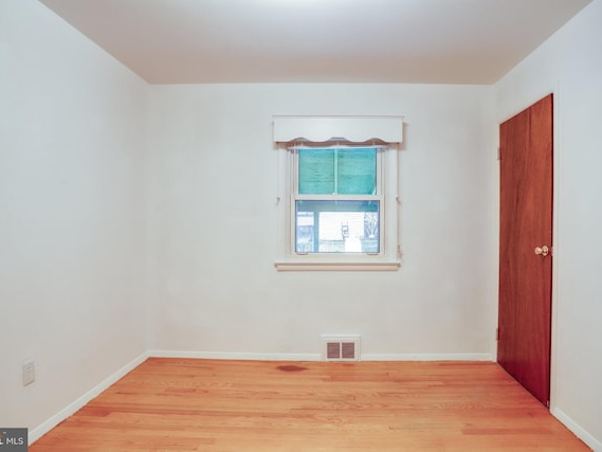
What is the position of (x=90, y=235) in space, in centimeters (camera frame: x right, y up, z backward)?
(-152, -7, -229)

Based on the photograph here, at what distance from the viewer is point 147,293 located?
118 inches

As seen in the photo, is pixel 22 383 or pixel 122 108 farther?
pixel 122 108

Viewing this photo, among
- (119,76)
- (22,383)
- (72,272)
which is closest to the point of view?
(22,383)

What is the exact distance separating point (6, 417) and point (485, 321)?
3.48 metres

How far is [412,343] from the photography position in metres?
2.98

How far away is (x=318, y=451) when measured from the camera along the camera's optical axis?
177cm

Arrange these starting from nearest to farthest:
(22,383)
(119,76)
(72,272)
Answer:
(22,383)
(72,272)
(119,76)

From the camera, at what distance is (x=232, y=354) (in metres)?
2.98

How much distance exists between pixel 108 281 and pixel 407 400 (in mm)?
2404

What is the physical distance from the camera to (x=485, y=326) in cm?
300

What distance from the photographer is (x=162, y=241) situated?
118 inches

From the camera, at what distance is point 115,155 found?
258 cm

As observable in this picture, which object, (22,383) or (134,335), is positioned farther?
(134,335)

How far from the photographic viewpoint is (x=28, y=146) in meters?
1.79

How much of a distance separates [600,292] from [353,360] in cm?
183

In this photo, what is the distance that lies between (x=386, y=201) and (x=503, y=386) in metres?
1.71

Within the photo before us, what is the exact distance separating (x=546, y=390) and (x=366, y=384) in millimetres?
1194

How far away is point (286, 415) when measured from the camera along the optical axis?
83.1 inches

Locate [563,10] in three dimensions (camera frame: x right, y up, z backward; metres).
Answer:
(1.55, 1.28, -1.96)

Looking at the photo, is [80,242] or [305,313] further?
[305,313]

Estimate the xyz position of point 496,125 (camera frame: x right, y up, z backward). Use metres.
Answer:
(1.74, 0.90, -2.94)

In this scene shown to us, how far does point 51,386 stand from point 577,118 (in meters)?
3.60
